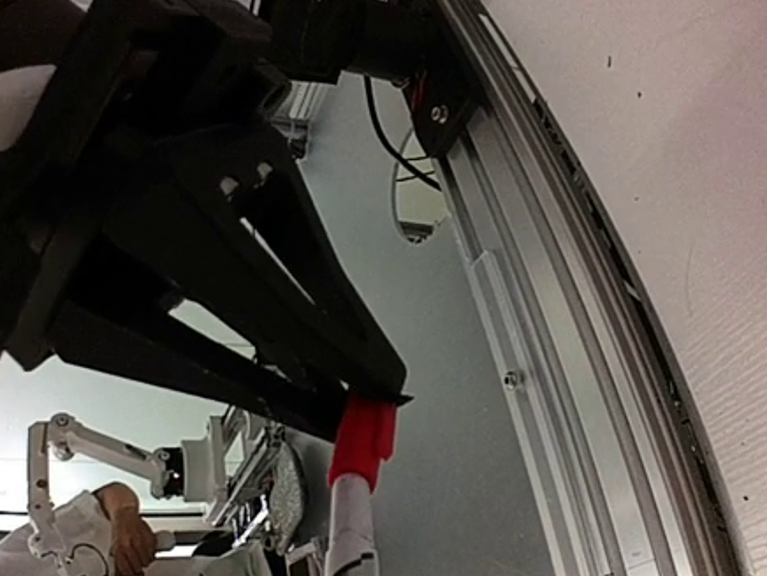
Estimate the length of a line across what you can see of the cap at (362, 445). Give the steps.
Real size ≈ 1.3 cm
Endpoints: (337, 439), (393, 453)
Size in the image = √((393 − 337)² + (453 − 439)²) = 58 px
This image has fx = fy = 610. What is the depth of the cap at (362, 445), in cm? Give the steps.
Distance = focal length × real size / size in the image = 610 × 1.3 / 58 = 13.7 cm
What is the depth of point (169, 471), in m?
0.98
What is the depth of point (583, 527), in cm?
28.4
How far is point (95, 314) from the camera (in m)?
0.12
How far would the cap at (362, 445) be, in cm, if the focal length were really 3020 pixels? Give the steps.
Distance = focal length × real size / size in the image = 3020 × 1.3 / 58 = 67.7 cm
